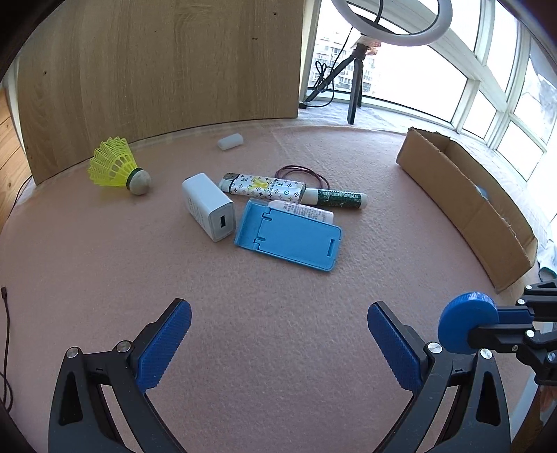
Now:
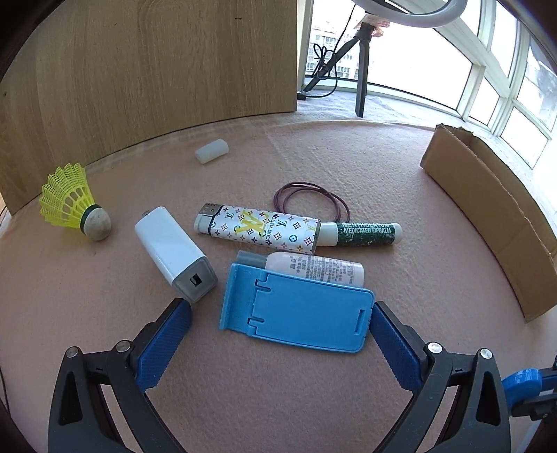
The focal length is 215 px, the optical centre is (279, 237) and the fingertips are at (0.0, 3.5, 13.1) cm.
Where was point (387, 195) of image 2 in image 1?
[362, 179]
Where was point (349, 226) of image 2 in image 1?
[326, 191]
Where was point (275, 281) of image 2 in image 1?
[275, 214]
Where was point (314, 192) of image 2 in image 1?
[305, 172]
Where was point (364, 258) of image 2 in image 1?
[338, 215]
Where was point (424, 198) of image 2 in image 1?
[394, 184]
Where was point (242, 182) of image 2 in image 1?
[253, 164]
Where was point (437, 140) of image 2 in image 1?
[408, 140]
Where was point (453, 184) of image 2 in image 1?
[422, 175]
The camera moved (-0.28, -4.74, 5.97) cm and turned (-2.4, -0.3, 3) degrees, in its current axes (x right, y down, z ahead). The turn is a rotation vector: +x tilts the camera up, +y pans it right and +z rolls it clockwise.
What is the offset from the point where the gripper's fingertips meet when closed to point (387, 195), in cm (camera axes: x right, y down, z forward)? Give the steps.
In image 1: (362, 179)
Lens distortion: too large to triangulate
Estimated depth ~ 18.2 cm
Right of the camera ~ 10.2 cm
Down from the camera ~ -4.0 cm
From the fingertips = (right, down, depth) - fingertips = (10.2, -4.0, 18.2) - (0.0, 3.5, 13.1) = (10.2, -7.5, 5.1) cm
If I closed now, would that point be between the fingertips? no
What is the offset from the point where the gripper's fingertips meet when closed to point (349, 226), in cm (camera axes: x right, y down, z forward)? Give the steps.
In image 1: (326, 191)
Lens distortion: small
Corrected for the turn = (326, 191) rotated by (2.4, 0.3, -3) degrees = (325, 179)
Parallax in y = 179 - 226 = -47 px
Pixels from centre = 179 - 237 = -58 px
Depth = (focal length * move down - pixels from centre * move ahead) / parallax = (215 * (-4.74) - (-58) * 5.97) / (-47) = (-1019.1 - (-346.26)) / (-47) = -672.84 / (-47) = 14.3 cm
Right of the camera ~ 4.8 cm
Down from the camera ~ -0.8 cm
From the fingertips = (right, down, depth) - fingertips = (4.8, -0.8, 14.3) - (0.0, 3.5, 13.1) = (4.8, -4.3, 1.2) cm
If I closed now, would that point be between the fingertips? no
